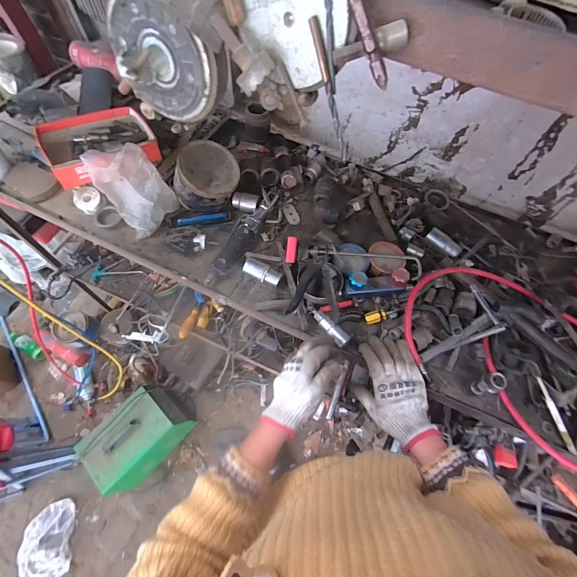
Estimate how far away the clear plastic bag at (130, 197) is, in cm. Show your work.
Edges: (87, 151), (154, 232)
True size ~ 22.5 cm
Apparent size = sqrt((154 - 87)**2 + (232 - 151)**2) = 105 px
Focal length ~ 300 px
Depth = focal length * true size / apparent size = 300 * 22.5 / 105 = 64.3 cm
